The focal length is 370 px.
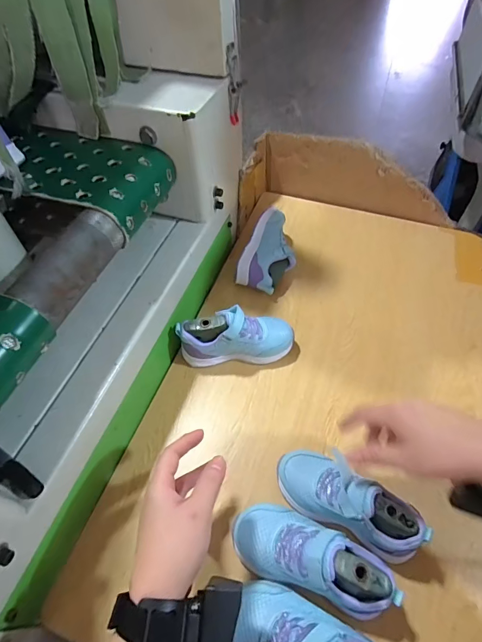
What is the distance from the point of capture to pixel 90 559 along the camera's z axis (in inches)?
16.79

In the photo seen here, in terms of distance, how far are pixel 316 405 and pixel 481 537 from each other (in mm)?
240

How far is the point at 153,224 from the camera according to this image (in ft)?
1.899

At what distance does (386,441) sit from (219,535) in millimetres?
224

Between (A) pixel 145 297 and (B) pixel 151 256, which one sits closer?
(A) pixel 145 297

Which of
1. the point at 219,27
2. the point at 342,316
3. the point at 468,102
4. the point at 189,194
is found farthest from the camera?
the point at 468,102

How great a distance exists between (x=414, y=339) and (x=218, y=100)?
1.530 feet

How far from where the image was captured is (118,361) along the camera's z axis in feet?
1.441

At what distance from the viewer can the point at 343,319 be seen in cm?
63.3

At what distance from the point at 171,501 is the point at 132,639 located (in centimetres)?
9.3

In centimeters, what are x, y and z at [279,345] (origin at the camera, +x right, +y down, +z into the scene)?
(5.9, 3.7, 56.5)

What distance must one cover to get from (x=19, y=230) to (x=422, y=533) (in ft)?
2.019

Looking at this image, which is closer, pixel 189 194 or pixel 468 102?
pixel 189 194

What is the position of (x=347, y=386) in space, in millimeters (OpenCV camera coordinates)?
(161, 99, 559)

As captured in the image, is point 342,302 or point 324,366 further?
point 342,302

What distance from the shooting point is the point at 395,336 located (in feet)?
2.003

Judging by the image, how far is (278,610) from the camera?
0.360 metres

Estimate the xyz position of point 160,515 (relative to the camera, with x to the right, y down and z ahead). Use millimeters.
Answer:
(-69, 166, 316)

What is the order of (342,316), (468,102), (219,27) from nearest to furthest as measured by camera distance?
(219,27)
(342,316)
(468,102)

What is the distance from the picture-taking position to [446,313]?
62.8 cm

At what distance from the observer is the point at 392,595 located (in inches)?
13.77

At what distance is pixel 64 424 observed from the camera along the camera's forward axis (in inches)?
15.48

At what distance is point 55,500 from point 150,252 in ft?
1.107
